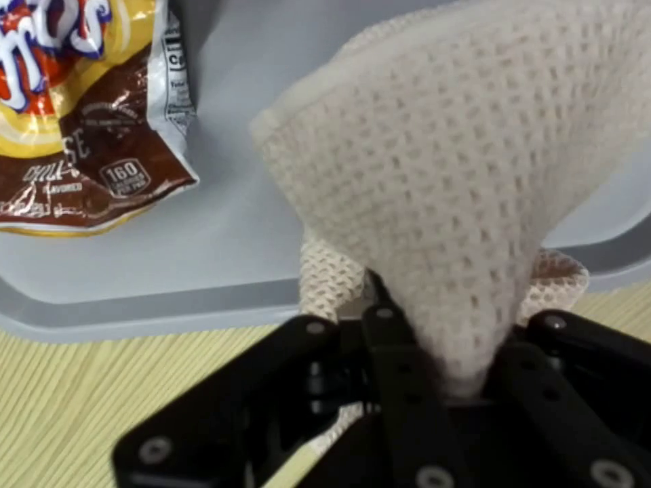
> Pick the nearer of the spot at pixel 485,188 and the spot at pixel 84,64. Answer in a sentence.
That's the spot at pixel 485,188.
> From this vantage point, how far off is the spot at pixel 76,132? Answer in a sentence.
I'd say 20.1 centimeters.
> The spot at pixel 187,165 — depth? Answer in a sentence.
The camera is 20.3 centimeters from the spot at pixel 187,165.
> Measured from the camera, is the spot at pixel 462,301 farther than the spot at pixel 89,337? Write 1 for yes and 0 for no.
0
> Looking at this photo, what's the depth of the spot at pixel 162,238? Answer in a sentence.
Its depth is about 27.7 centimeters.
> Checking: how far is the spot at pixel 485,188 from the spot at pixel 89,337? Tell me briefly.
~26.6 centimeters
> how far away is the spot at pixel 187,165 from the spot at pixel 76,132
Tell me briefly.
Looks like 4.8 centimeters.
